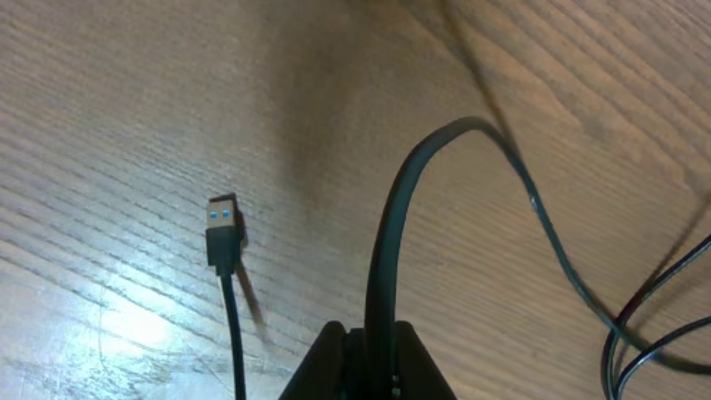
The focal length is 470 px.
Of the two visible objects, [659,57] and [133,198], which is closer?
[133,198]

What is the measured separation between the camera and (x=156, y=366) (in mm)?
230

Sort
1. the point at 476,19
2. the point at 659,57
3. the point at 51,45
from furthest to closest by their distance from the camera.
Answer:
the point at 659,57 > the point at 476,19 > the point at 51,45

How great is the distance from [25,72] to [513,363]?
287 millimetres

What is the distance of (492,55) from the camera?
0.248 meters

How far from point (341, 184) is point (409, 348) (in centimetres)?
16.3

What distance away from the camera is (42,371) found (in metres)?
0.219

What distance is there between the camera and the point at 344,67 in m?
0.232

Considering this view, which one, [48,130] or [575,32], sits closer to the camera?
[48,130]

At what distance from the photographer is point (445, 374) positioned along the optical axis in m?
0.264

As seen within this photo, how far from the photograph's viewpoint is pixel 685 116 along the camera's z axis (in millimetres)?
279

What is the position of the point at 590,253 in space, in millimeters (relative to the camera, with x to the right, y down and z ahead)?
(140, 32, 275)

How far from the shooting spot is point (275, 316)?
23.9cm

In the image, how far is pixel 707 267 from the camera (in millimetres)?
295

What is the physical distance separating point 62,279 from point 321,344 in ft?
0.606

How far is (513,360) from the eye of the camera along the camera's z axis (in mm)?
272

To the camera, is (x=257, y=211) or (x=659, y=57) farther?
(x=659, y=57)

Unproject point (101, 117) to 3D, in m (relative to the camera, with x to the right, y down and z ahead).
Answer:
(-0.114, -0.037, 0.212)

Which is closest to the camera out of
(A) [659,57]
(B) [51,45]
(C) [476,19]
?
(B) [51,45]

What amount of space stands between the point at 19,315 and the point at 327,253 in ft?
0.462

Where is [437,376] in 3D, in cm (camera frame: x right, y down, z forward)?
(1.2, 2.7, 7.1)

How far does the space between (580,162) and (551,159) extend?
0.063 feet

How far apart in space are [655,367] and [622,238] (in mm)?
90
